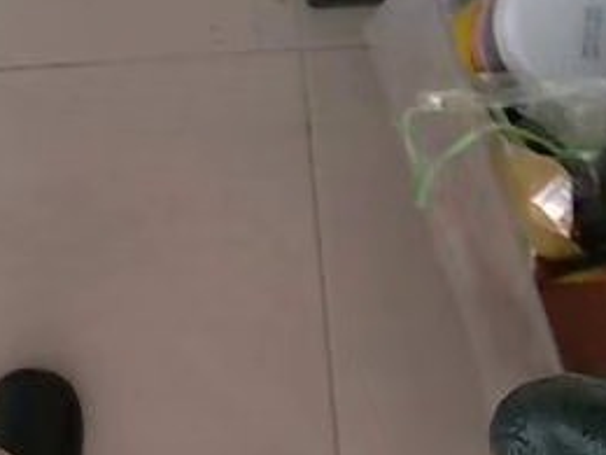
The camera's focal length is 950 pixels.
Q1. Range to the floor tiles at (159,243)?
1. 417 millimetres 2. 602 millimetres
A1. 2. 602 millimetres

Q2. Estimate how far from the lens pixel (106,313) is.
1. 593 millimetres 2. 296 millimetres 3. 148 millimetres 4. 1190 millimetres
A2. 1. 593 millimetres

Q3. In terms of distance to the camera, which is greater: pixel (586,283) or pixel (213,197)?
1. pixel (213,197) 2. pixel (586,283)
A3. 1. pixel (213,197)

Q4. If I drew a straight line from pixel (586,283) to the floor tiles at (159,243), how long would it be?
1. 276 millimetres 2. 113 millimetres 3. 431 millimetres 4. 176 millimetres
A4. 1. 276 millimetres

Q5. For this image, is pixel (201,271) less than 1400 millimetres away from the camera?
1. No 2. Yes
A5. 2. Yes

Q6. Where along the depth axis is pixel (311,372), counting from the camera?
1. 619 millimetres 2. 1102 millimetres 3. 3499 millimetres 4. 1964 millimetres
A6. 1. 619 millimetres

